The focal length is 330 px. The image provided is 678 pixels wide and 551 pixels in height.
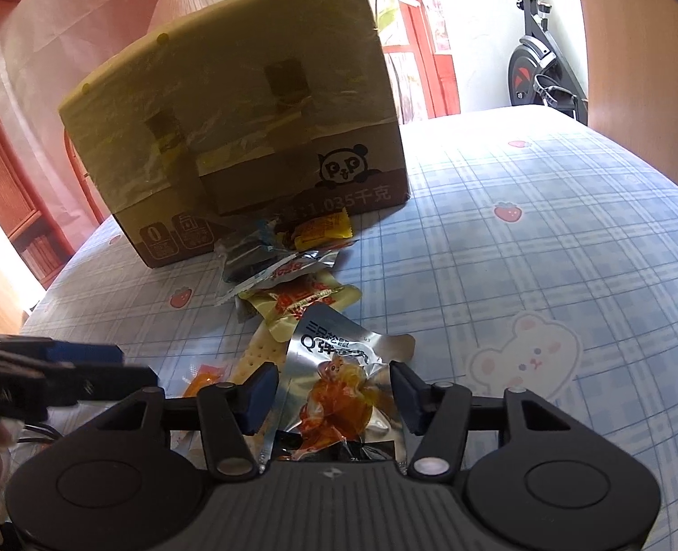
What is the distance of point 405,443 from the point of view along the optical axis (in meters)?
0.12

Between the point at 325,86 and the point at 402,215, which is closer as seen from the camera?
the point at 325,86

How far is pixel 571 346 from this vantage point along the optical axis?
0.15 metres

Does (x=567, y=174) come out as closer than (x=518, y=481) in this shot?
No

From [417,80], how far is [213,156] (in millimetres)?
559

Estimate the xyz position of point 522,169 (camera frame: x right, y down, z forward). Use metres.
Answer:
(0.184, -0.108, 0.290)

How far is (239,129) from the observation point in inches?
9.47

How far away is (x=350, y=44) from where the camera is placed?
201 mm

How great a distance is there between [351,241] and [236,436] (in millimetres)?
210

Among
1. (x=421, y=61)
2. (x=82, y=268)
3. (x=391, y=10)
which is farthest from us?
(x=421, y=61)

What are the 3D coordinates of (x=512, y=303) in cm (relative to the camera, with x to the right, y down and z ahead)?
(10.4, 1.6, 18.2)

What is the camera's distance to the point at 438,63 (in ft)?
2.00

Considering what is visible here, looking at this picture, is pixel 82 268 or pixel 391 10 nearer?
pixel 82 268

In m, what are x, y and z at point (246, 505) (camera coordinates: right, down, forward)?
(-0.015, 0.037, 0.044)

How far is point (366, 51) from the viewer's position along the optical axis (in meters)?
0.20

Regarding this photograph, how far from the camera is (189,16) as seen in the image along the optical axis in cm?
17.6

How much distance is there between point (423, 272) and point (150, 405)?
187 mm

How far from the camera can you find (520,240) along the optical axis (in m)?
0.22

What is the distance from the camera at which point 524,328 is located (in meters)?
0.17

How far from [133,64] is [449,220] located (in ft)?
0.95

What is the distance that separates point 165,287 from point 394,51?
0.62 m

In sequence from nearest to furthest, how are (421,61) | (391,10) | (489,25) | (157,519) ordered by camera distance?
(157,519) < (391,10) < (421,61) < (489,25)

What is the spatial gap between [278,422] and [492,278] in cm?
15.6
